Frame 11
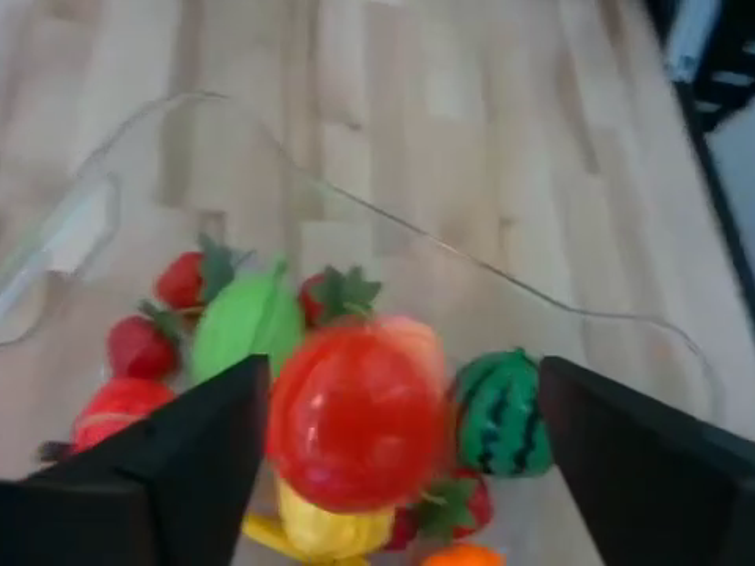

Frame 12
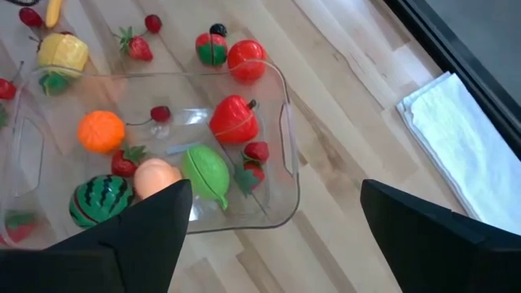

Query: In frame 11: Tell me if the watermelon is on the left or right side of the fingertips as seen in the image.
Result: Right
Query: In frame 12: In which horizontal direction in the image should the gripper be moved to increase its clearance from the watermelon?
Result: Right
